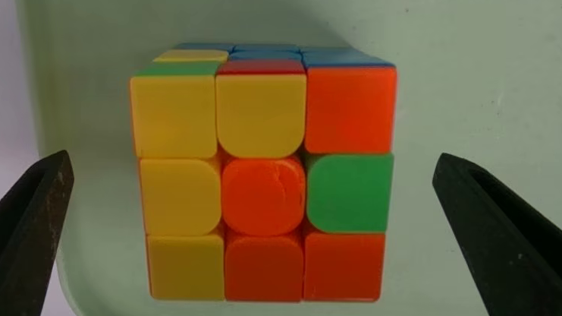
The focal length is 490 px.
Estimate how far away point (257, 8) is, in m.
0.149
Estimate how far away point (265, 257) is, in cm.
11.5
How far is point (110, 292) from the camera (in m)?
0.186
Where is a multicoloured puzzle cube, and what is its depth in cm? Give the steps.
Location: (265, 181)
Edge pixels: (138, 171), (392, 174)
Apparent size = sqrt((392 - 138)^2 + (174 - 171)^2) = 254 px
Actual size ≈ 5.5 cm
Depth = focal length * actual size / apparent size = 490 * 5.5 / 254 = 10.6 cm
